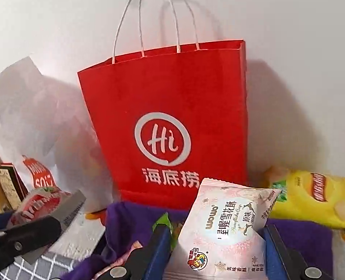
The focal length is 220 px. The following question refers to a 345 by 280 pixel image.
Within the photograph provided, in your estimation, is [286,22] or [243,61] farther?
[286,22]

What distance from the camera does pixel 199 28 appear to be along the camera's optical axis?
0.328 meters

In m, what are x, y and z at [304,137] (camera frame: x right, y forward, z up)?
(0.235, 0.354, 0.011)

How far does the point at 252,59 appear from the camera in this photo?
0.327 meters

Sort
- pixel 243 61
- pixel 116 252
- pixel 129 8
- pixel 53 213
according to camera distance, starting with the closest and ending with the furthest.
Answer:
1. pixel 53 213
2. pixel 243 61
3. pixel 116 252
4. pixel 129 8

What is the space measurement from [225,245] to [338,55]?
0.352 m

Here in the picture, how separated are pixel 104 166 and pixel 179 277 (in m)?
0.353

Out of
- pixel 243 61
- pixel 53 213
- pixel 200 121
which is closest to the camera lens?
pixel 53 213

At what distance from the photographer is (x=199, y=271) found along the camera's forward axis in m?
0.092

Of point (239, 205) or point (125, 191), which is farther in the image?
point (125, 191)

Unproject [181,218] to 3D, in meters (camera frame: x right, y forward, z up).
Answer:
(0.013, 0.339, -0.124)

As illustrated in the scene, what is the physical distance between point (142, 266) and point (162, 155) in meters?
0.250

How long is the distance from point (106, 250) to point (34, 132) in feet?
0.743

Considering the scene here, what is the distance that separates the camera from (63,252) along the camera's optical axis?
0.350 metres

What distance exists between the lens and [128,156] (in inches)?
13.83

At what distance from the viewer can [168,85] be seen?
0.267m

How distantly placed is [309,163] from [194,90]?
0.279m

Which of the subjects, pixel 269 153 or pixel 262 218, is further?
pixel 269 153

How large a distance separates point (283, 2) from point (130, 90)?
0.860 ft

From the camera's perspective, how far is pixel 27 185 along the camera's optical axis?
0.433m

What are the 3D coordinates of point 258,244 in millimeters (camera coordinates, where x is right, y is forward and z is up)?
(41, 94, -51)

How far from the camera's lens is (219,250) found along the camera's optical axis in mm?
95

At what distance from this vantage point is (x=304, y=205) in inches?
11.62
